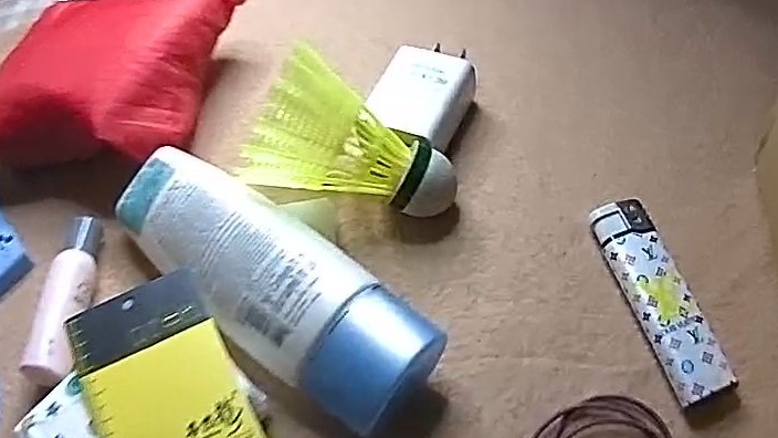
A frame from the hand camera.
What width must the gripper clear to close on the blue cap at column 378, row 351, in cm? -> 3.3cm.
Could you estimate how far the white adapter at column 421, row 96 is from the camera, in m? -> 0.265m.
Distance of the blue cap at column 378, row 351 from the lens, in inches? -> 8.0in.
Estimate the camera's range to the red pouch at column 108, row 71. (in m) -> 0.275m.
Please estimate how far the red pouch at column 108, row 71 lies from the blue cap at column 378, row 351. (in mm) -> 170mm.
